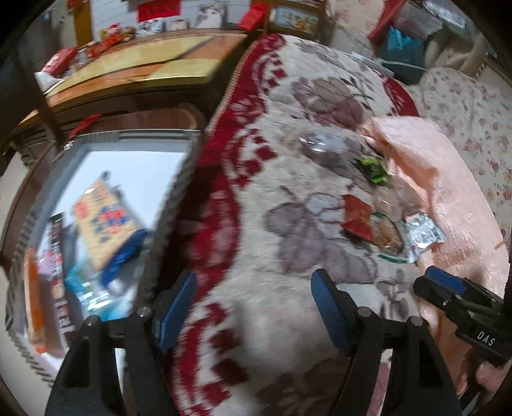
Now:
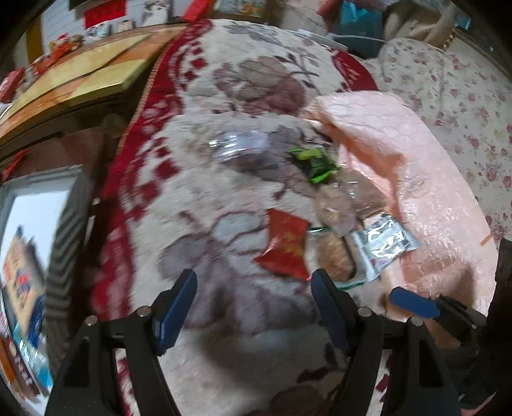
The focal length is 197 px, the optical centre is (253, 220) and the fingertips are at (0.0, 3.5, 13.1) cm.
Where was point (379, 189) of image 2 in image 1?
[418, 195]
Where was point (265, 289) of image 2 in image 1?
[345, 249]
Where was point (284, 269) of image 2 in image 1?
[362, 235]
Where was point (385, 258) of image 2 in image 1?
[421, 246]
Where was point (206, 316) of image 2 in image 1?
[305, 262]
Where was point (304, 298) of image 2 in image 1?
[370, 260]
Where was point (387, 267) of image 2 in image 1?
[422, 254]
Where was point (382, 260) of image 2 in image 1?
[419, 247]
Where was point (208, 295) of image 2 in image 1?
[306, 246]
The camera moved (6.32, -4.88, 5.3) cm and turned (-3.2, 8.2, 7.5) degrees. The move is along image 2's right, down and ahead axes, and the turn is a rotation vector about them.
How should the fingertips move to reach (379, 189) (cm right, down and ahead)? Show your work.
Same point in image 1: (418, 195)
Lens distortion: too large to triangulate
Estimated depth: about 21.8 cm
Right of the camera: about 16.6 cm
Down from the camera: about -4.1 cm
From the fingertips = (right, down, depth) - fingertips = (16.6, -4.1, 21.8) - (0.0, 3.5, 13.1) = (16.6, -7.6, 8.7) cm
Would the fingertips close on that exact spot? no
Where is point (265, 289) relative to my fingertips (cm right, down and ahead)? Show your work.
Same point in image 1: (345, 249)
Lens distortion: small
With the camera's turn undone = (345, 249) rotated by (3.2, -8.2, -7.5) degrees = (314, 227)
Parallax in y = 227 - 289 = -62 px
Pixels from centre = 227 - 220 = 7 px
Depth = (focal length * move down - pixels from centre * move ahead) / parallax = (197 * (-4.88) - 7 * 5.3) / (-62) = (-961.36 - 37.1) / (-62) = -998.46 / (-62) = 16.1 cm
Right of the camera: about 1.0 cm
Down from the camera: about 5.9 cm
From the fingertips = (right, down, depth) - fingertips = (1.0, 5.9, 16.1) - (0.0, 3.5, 13.1) = (1.0, 2.4, 3.0) cm
Would the fingertips close on that exact spot? no
